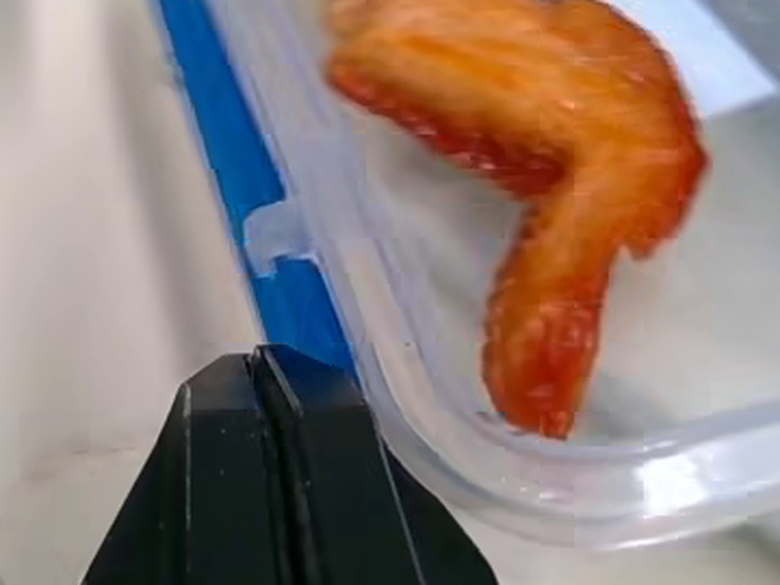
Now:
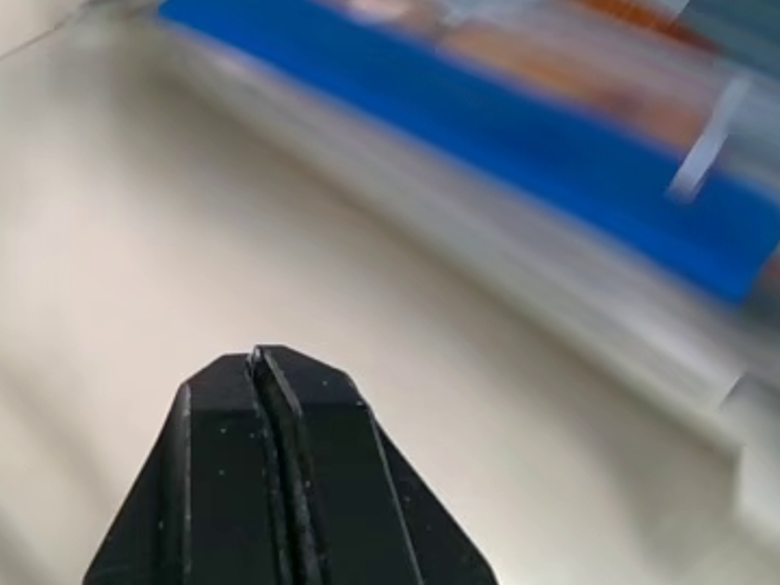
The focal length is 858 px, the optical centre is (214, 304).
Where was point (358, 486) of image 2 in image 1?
on the gripper
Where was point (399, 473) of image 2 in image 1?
on the gripper
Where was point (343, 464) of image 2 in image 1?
on the gripper
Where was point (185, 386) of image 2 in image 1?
on the gripper
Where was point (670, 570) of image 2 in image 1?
out of view
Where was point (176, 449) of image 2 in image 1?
on the gripper
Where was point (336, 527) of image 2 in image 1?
on the gripper
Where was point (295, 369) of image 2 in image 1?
on the gripper
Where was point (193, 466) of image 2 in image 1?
on the gripper
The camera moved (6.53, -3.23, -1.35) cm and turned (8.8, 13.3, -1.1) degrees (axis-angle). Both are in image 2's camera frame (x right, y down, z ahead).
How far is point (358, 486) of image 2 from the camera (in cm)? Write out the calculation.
Match in image 1: it moves with the camera, so can't triangulate
Depth by eye ≈ 6.6 cm
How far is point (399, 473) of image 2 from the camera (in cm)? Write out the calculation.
Match in image 1: it moves with the camera, so can't triangulate
Depth by eye ≈ 7.1 cm
